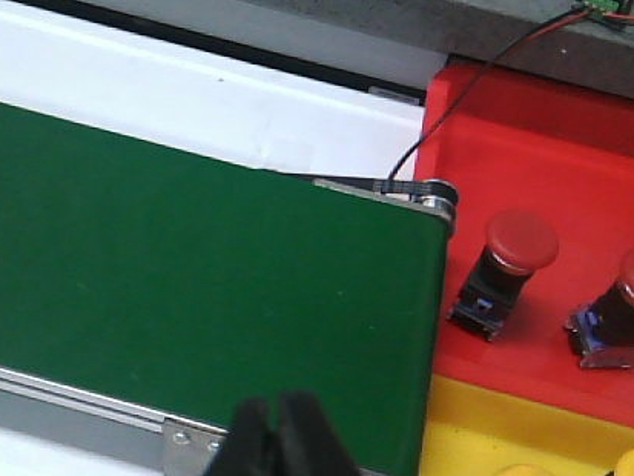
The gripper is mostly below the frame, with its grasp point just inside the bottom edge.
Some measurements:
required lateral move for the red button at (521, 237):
right
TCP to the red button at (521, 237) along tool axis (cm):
26.9
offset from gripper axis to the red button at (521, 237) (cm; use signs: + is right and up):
[12.4, -5.9]
